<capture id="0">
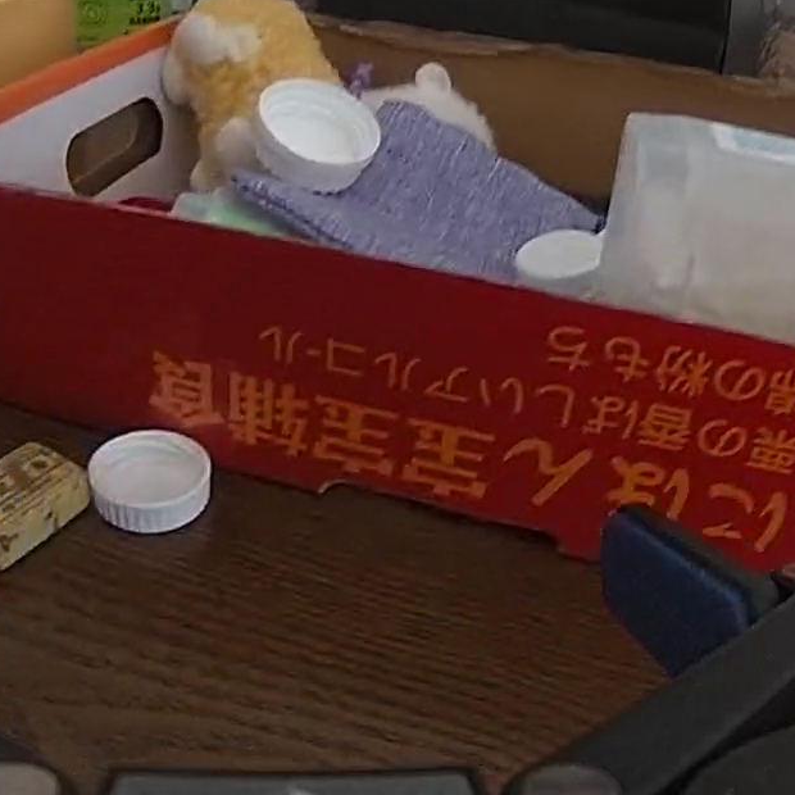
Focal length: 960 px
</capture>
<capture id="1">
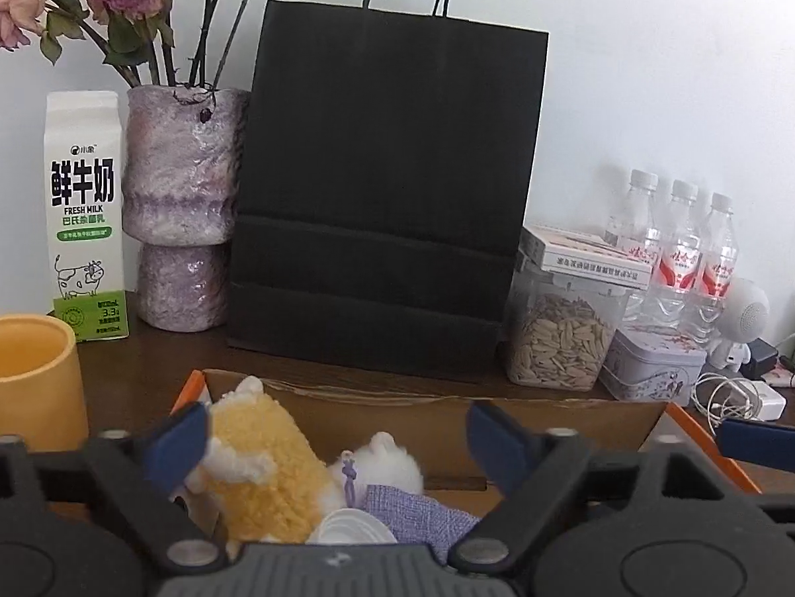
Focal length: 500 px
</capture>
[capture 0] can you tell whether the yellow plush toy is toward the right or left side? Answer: Left
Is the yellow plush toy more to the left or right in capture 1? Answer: Left
